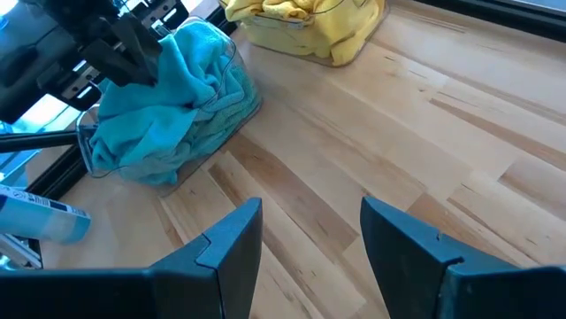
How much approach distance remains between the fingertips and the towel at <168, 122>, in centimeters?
approx. 25.4 cm
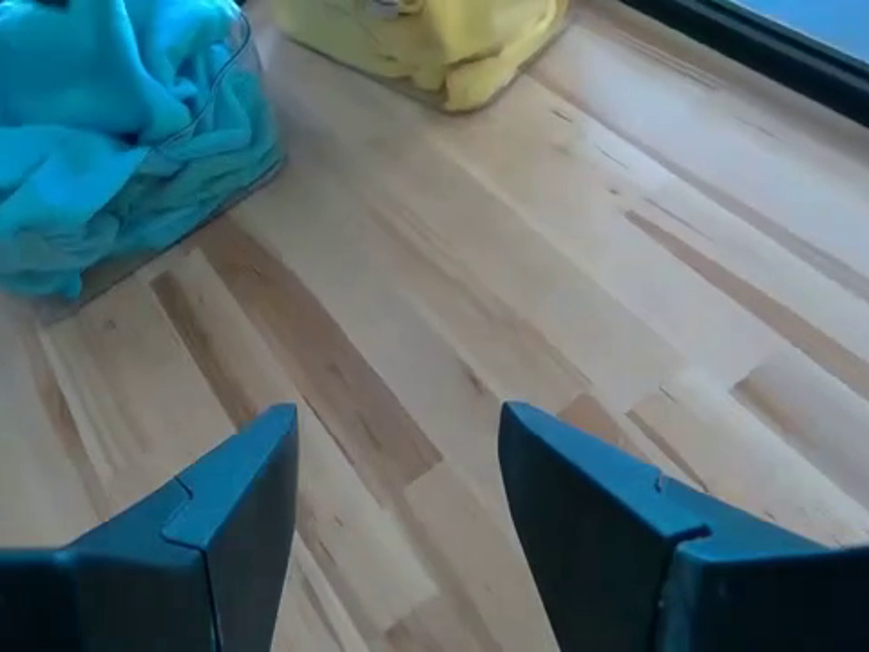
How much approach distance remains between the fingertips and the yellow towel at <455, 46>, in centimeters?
approx. 32.8 cm
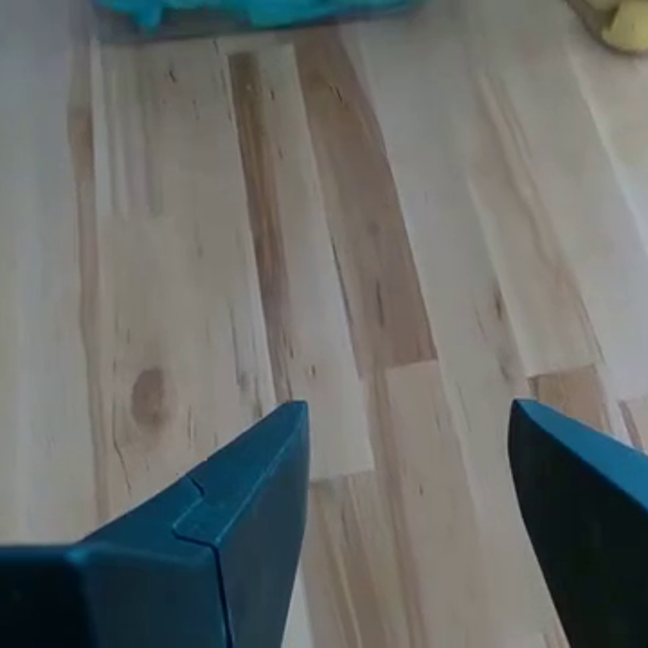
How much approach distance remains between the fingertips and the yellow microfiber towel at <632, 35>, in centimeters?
approx. 32.8 cm
